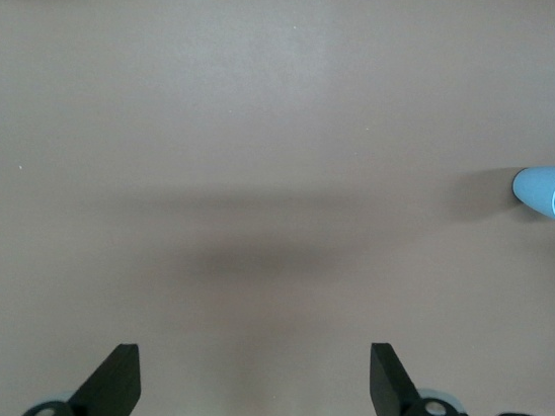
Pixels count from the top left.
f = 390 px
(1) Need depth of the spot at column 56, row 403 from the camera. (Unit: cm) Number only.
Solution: 10.9
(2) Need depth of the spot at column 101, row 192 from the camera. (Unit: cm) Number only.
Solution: 58.7
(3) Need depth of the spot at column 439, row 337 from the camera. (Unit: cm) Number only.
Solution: 68.9
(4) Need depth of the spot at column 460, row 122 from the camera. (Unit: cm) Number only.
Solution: 58.8
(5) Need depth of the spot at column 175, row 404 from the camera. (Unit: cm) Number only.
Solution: 69.8
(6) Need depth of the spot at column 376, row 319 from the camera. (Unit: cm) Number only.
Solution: 67.2
